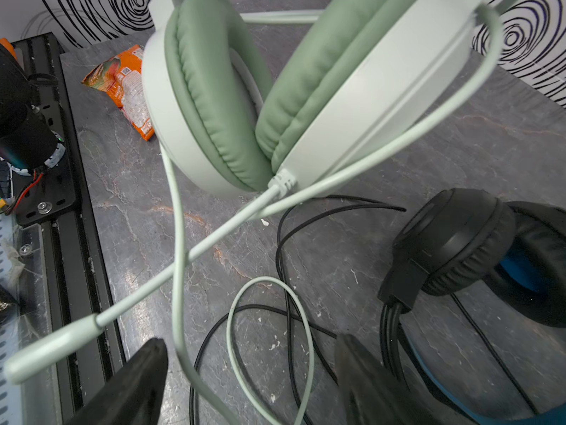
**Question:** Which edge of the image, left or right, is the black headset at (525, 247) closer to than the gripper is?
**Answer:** Right

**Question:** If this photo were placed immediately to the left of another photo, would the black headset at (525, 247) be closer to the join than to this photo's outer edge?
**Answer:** Yes

